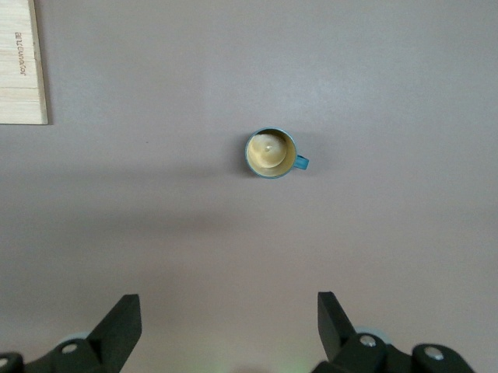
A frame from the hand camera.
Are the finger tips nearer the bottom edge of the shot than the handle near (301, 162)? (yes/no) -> Yes.
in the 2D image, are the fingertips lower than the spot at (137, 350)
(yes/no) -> No.
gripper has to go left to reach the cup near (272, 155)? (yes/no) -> No.
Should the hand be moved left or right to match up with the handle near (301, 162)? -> The handle near (301, 162)? right.
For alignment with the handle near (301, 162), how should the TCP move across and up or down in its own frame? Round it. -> It's 0.11 m right and 0.06 m up.
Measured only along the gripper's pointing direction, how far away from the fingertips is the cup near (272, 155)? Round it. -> Roughly 0.43 m ahead of the tips.
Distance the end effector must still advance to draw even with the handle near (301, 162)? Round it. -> Around 0.40 m to go.
